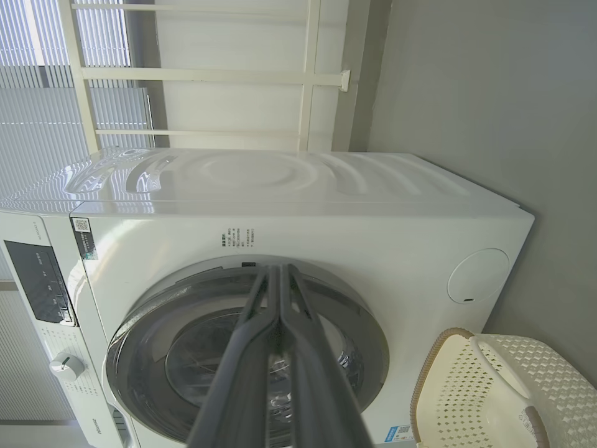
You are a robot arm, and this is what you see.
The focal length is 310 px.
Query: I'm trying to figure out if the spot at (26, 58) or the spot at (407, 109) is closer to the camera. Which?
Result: the spot at (407, 109)
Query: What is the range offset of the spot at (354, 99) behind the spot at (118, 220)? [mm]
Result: 694 millimetres
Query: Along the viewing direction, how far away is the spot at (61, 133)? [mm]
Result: 1096 millimetres
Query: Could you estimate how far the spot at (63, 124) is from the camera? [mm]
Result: 1085 millimetres
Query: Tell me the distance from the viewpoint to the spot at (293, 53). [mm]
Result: 1063 millimetres
